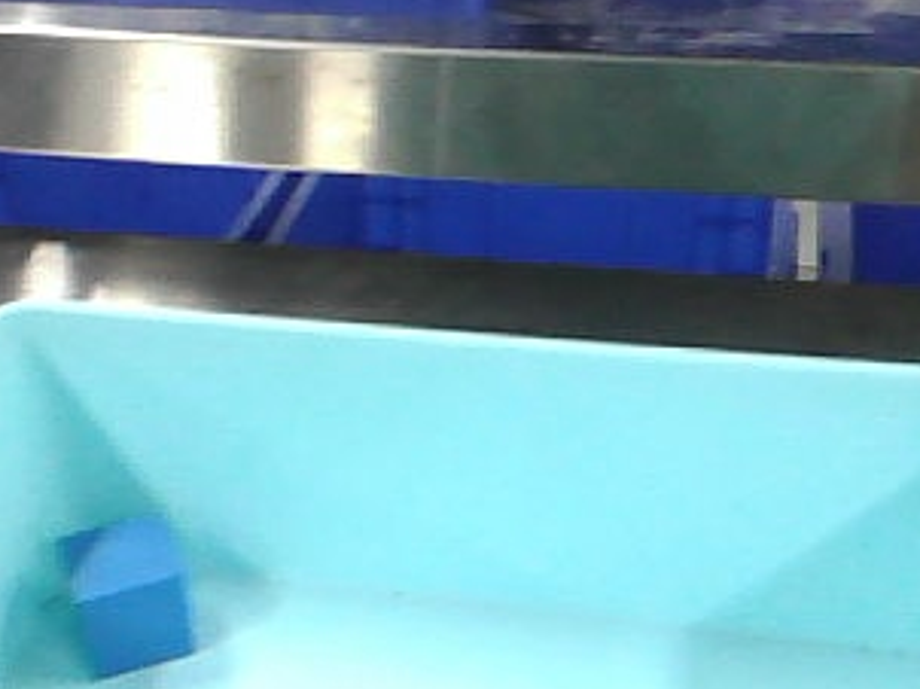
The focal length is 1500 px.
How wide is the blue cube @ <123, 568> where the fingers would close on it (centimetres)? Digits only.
3.4
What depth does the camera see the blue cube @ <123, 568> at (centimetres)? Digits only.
46.7
